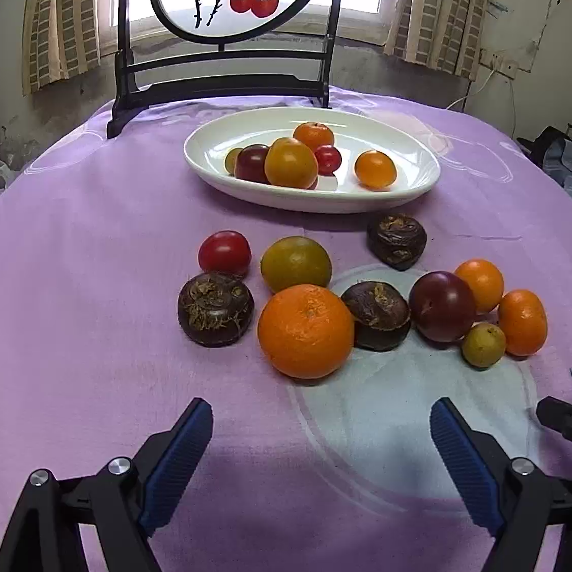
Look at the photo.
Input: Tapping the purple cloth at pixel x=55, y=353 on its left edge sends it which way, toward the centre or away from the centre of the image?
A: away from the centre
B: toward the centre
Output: B
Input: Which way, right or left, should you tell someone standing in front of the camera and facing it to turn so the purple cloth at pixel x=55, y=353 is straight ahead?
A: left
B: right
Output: B
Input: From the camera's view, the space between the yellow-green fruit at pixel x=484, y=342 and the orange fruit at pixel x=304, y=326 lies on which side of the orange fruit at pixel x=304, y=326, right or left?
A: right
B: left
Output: A
